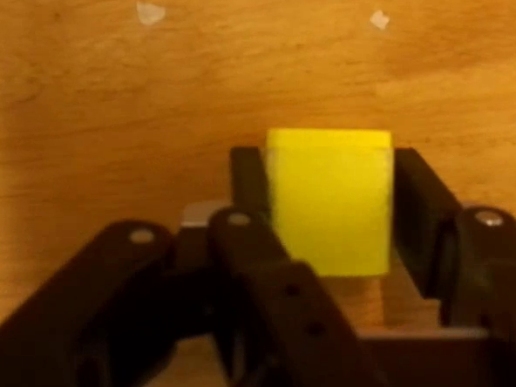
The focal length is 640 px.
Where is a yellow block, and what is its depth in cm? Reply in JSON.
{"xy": [330, 205], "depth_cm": 15.3}
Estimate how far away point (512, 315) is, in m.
0.09
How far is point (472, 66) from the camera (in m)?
0.19
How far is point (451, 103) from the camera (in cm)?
18.6
